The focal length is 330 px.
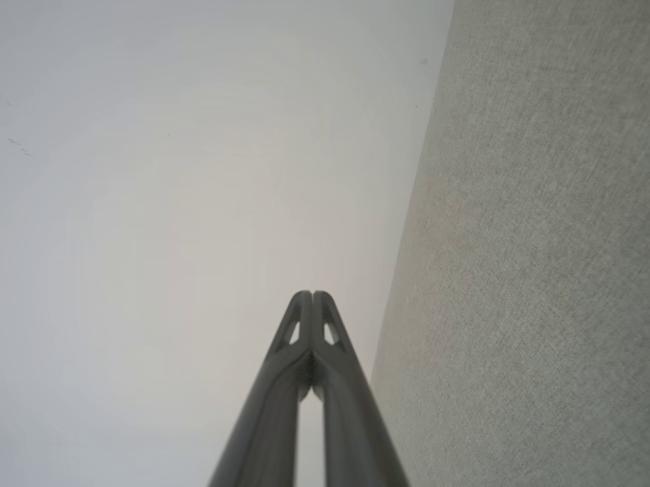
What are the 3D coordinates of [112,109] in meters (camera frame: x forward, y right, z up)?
(0.443, -0.294, 0.186)

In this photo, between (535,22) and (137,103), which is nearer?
(535,22)

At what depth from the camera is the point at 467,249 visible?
24.4cm

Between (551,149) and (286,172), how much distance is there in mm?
392

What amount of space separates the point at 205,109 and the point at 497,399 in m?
0.473

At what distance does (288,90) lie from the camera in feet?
1.534

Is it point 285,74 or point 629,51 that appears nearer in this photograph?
point 629,51

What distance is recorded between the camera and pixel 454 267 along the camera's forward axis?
0.262 meters

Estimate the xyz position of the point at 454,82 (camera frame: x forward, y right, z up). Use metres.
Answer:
(0.274, 0.105, 0.131)

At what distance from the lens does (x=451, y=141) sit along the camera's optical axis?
274 mm

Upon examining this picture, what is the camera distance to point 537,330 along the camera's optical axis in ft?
0.585

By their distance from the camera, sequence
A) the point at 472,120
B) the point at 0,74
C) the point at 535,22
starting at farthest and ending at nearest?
1. the point at 0,74
2. the point at 472,120
3. the point at 535,22

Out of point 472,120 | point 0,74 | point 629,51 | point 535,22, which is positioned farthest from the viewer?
point 0,74

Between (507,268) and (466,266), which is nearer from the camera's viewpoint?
(507,268)

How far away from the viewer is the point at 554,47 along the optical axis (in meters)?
0.165

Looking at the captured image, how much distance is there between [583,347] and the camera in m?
0.151

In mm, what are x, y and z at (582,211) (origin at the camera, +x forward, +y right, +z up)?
(151, 114, 14)

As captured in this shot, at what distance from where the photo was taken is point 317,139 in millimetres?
498

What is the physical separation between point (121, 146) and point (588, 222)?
0.531 meters

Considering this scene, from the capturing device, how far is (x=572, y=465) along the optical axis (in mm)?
158

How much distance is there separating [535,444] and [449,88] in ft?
0.853

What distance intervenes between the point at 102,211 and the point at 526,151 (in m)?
0.549

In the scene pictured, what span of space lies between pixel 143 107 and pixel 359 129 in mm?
309
